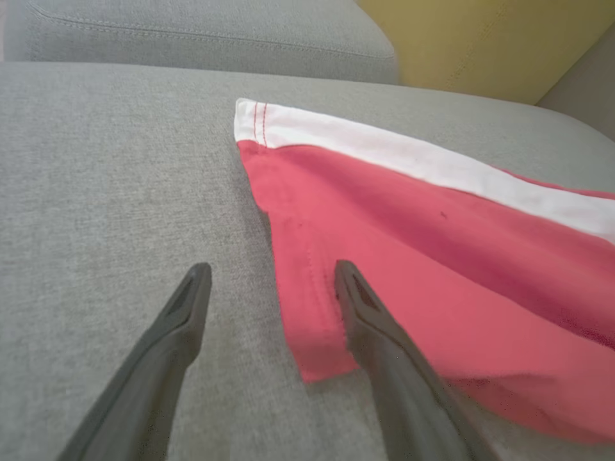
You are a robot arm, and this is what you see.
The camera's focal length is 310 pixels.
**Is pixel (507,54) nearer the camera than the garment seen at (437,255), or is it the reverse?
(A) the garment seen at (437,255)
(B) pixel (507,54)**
A

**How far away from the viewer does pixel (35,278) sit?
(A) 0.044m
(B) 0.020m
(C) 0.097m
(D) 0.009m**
C

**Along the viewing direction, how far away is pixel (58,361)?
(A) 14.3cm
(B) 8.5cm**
B

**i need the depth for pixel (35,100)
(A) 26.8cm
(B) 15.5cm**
B

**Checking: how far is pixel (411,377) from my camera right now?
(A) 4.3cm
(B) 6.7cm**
B

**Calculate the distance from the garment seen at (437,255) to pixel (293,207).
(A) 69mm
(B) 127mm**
A

